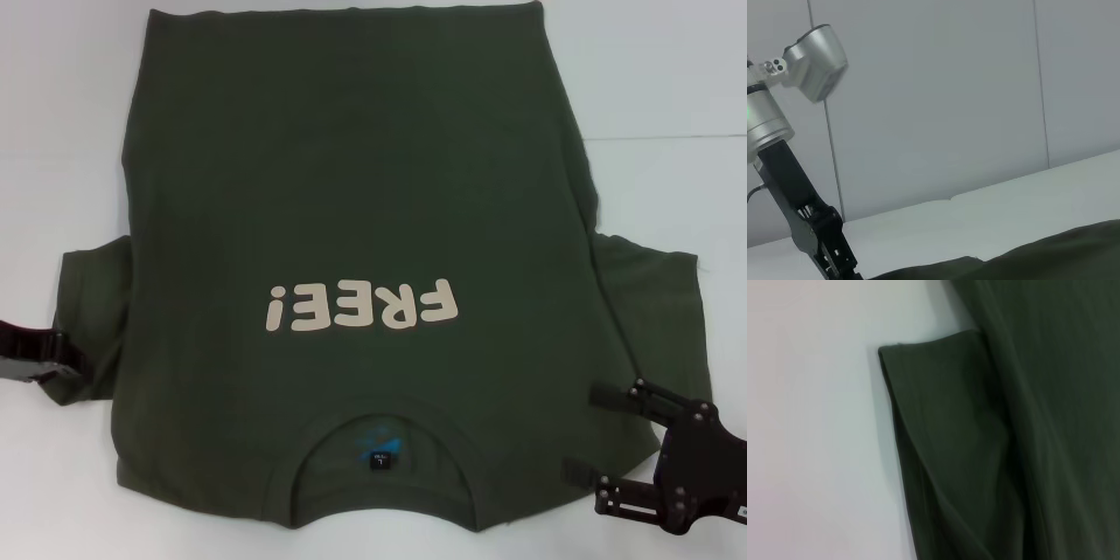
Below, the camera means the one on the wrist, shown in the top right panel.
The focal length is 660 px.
1. Tell me the distance from the camera to the pale wall at (1000, 38). I need it in centimetres.
108 centimeters
2. Estimate the real-world distance between the pale wall at (1000, 38) and the spot at pixel (943, 38). I need it in centimetres.
11 centimeters
3. how far apart the spot at pixel (961, 42) and the spot at pixel (812, 41)
I need it in centimetres.
44 centimeters
4. I need the actual distance from the spot at pixel (893, 113) to the spot at pixel (873, 85), not the on-screen one. I need it in centimetres.
5 centimeters
5. What's the 3D distance the spot at pixel (973, 179) to the spot at pixel (871, 217)? I need it in centimetres.
20 centimeters
6. What is the distance between the camera and the spot at pixel (873, 85)? I need it in centimetres.
97 centimeters
7. Is it the case that the spot at pixel (893, 113) lies farther from the camera than the spot at pixel (812, 41)? (yes/no)
yes
